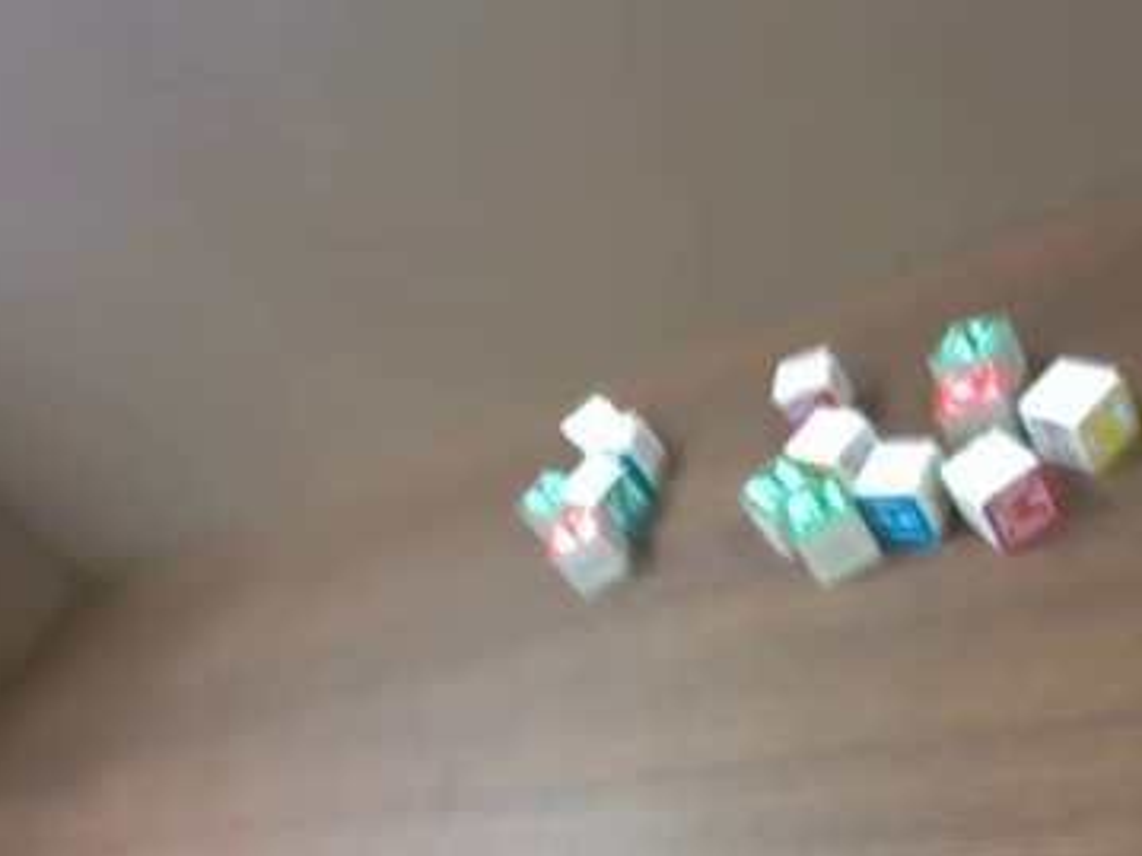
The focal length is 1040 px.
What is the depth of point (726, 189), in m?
0.587
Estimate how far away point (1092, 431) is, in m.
0.401
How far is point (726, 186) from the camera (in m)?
0.586
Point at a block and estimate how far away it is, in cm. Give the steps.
Position in the image: (1003, 488)
Edge pixels: (971, 446), (1042, 540)
Size in the image = √((1042 − 971)² + (540 − 446)²) = 118 px
Real size ≈ 4.6 cm
Distance = focal length × real size / size in the image = 1040 × 4.6 / 118 = 40.5 cm
